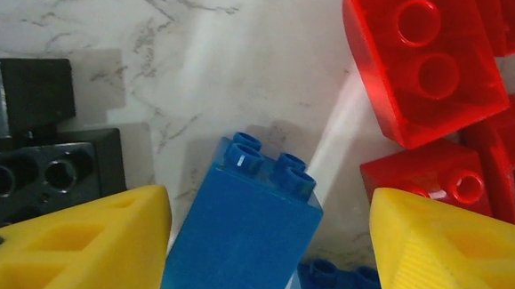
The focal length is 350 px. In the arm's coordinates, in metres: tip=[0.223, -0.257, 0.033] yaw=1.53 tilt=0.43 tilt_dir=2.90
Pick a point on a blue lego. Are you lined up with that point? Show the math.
Blue lego: at (243, 241)
Where the gripper would land: (271, 204)
Gap right in the image ≈ -0.008 m
Gap up in the image ≈ -0.006 m
Image right, in the arm's axes = (cos(yaw), sin(yaw)) = (cos(1.53), sin(1.53)) = (0.041, 0.999)
Image up, in the arm's axes = (-sin(yaw), cos(yaw)) = (-0.999, 0.041)
Move = gap right × image right + gap up × image up = -0.008 × (0.041, 0.999) + (-0.006) × (-0.999, 0.041) = (0.006, -0.008) m
New position = tip + move = (0.223, -0.257) + (0.006, -0.008) = (0.229, -0.265) m
Distance to move = √(0.006² + (-0.008)²) = 0.010 m
Lined up (within 0.02 m)? 0.010 < 0.02, so yes
